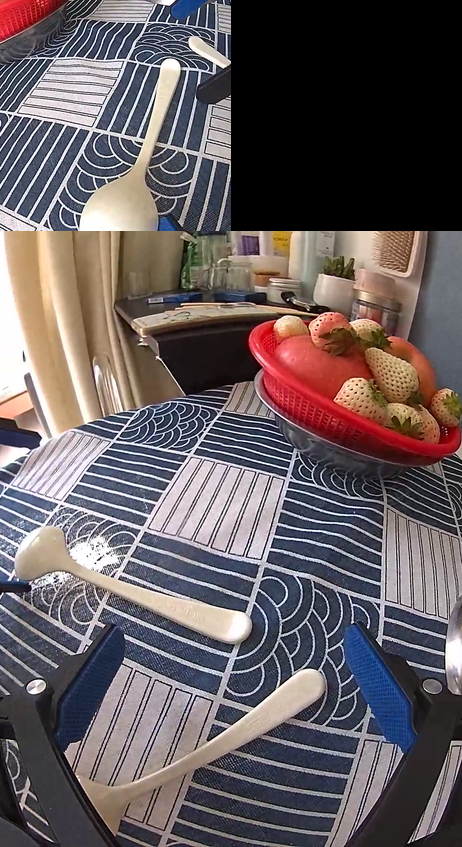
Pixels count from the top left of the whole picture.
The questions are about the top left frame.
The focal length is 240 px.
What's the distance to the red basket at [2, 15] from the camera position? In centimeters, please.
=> 17.6
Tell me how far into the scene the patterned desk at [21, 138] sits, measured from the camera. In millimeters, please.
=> 168
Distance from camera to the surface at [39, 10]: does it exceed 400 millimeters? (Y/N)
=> N
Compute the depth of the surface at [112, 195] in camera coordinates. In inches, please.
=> 4.5
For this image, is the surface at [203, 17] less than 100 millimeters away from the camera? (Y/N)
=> N
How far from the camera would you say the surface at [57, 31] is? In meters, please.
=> 0.254
